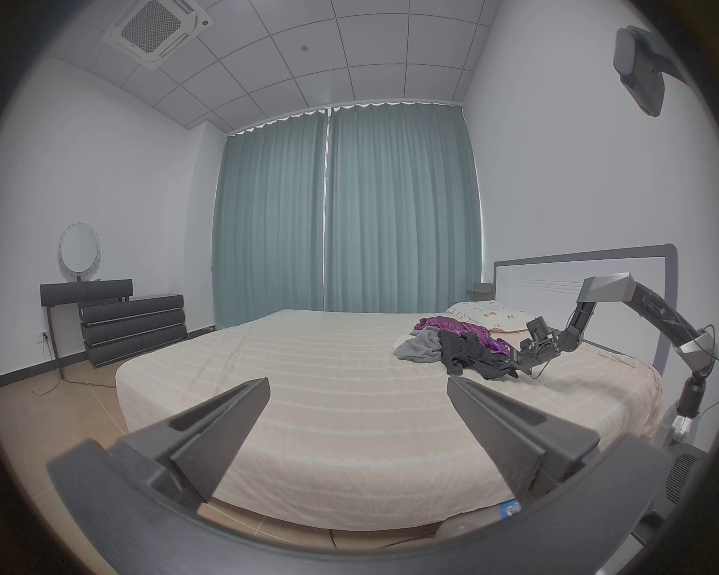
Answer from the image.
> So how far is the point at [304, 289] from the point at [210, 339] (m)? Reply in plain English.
Best guess: 1.26 m.
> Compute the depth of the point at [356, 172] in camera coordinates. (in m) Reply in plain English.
It's about 1.92 m away.
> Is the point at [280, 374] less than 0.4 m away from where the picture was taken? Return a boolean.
False
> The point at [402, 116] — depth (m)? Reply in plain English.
The depth is 1.81 m.
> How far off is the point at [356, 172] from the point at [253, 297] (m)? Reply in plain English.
I'd say 1.86 m.
